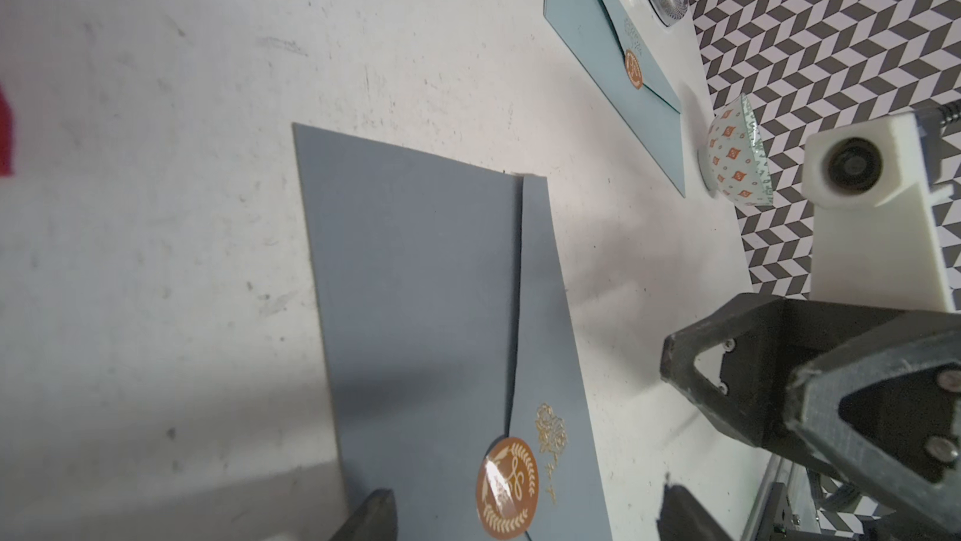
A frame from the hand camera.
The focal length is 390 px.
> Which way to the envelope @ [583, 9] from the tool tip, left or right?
Right.
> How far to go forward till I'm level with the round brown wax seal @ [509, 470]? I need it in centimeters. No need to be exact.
The round brown wax seal @ [509, 470]: 3cm.
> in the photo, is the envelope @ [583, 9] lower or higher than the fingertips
In the photo, the envelope @ [583, 9] appears higher than the fingertips.
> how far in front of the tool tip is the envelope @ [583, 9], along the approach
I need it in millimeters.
Roughly 269mm ahead of the tips.
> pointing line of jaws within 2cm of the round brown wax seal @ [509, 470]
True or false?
False.
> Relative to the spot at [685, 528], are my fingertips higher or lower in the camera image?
In the camera image, the fingertips appear higher than the spot at [685, 528].
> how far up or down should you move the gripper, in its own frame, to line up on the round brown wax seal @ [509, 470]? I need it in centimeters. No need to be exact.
Move the gripper 4cm down.
